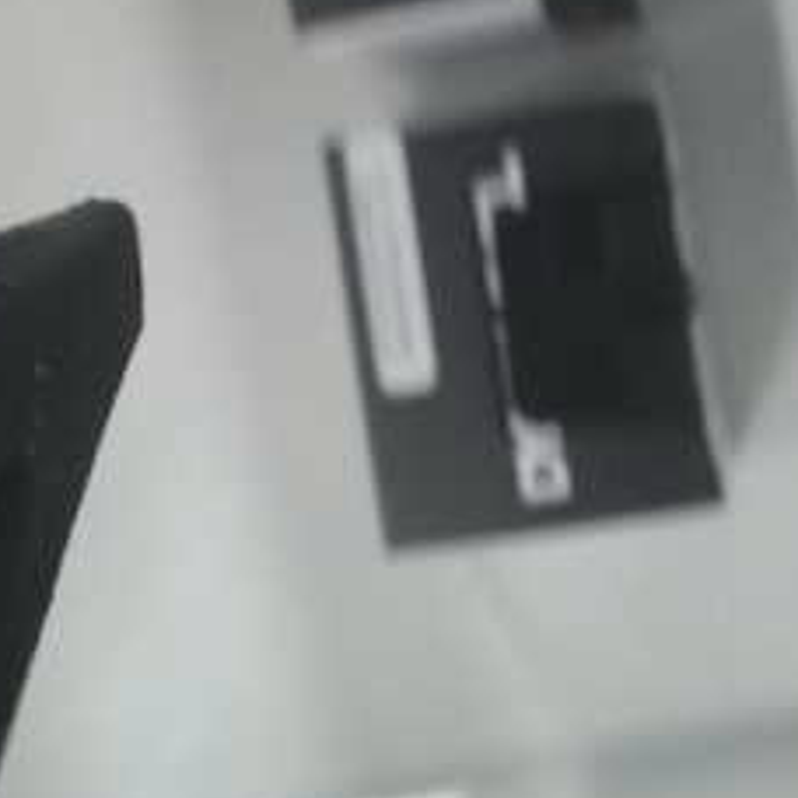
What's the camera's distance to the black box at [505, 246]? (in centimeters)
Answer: 30.8 cm, roughly.
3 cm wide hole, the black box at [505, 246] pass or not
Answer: No.
